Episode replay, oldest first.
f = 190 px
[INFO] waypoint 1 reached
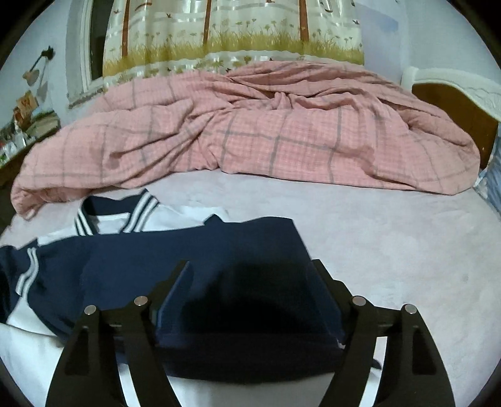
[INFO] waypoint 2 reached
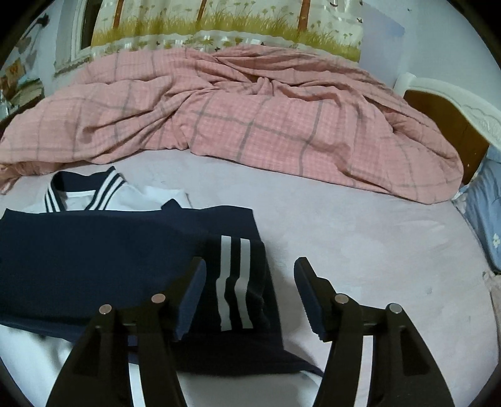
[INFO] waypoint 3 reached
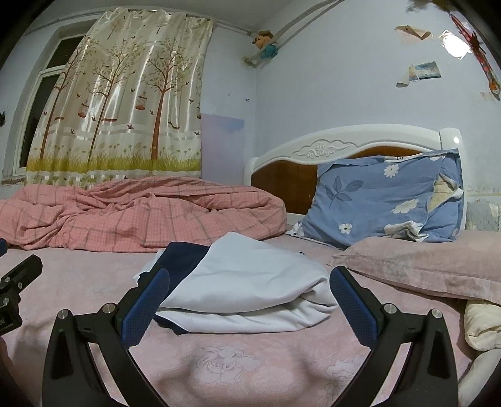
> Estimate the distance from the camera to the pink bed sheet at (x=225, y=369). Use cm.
The pink bed sheet at (x=225, y=369) lies at roughly 16.0 centimeters from the camera.
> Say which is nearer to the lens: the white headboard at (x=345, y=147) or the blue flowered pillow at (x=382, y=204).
For the white headboard at (x=345, y=147) versus the blue flowered pillow at (x=382, y=204), closer to the camera is the blue flowered pillow.
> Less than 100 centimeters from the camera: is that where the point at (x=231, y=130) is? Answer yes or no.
No.
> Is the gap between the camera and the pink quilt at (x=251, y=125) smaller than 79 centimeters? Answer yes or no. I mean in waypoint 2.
Yes.
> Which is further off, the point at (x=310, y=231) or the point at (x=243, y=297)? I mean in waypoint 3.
Looking at the point at (x=310, y=231) and the point at (x=243, y=297), the one further back is the point at (x=310, y=231).
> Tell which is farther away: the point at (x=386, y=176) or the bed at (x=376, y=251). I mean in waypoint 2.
Of the point at (x=386, y=176) and the bed at (x=376, y=251), the one farther from the camera is the point at (x=386, y=176).
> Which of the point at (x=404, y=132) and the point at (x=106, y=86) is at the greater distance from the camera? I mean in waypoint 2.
Of the point at (x=404, y=132) and the point at (x=106, y=86), the more remote from the camera is the point at (x=404, y=132).
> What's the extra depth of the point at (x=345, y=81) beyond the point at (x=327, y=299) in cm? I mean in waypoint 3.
The point at (x=345, y=81) is more remote from the camera than the point at (x=327, y=299) by 55.1 centimeters.
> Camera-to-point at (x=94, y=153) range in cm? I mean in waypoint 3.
In camera coordinates, the point at (x=94, y=153) has a depth of 90.1 centimeters.
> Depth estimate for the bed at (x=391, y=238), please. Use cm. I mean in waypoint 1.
In camera coordinates, the bed at (x=391, y=238) has a depth of 23.2 centimeters.
